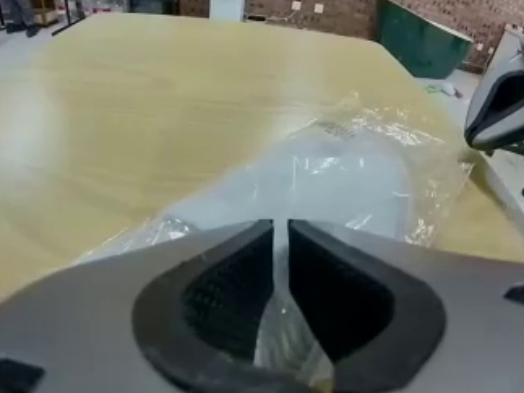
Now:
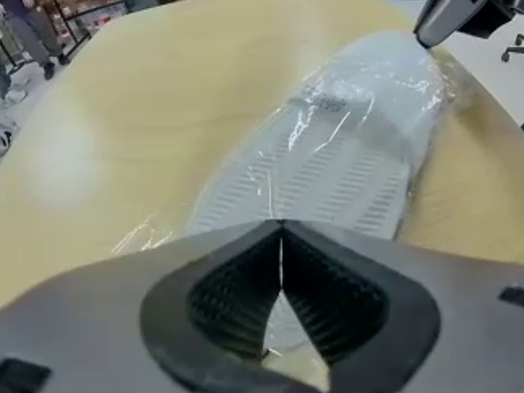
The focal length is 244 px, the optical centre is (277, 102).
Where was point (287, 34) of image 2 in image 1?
[309, 98]
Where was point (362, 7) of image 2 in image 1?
[394, 83]
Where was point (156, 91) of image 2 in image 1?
[114, 130]
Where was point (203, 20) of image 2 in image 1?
[205, 41]
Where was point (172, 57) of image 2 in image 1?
[152, 84]
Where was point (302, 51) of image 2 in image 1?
[327, 127]
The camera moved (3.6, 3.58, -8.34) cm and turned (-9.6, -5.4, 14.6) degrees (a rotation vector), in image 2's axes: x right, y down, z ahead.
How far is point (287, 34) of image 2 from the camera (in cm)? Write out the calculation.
Match in image 1: (309, 98)
Lens distortion: small
Corrected for the turn = (309, 98) rotated by (9.6, 5.4, -14.6) degrees = (326, 45)
Parallax in x = 326 - 287 = 39 px
Pixels from centre = 326 - 277 = 49 px
Depth = (focal length * move right - pixels from centre * move ahead) / parallax = (244 * 3.6 - 49 * (-8.34)) / 39 = (878.4 - (-408.66)) / 39 = 1287.06 / 39 = 33.0 cm
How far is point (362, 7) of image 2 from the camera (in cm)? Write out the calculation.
Match in image 1: (394, 83)
Lens distortion: too large to triangulate
Estimated depth ≈ 38.8 cm
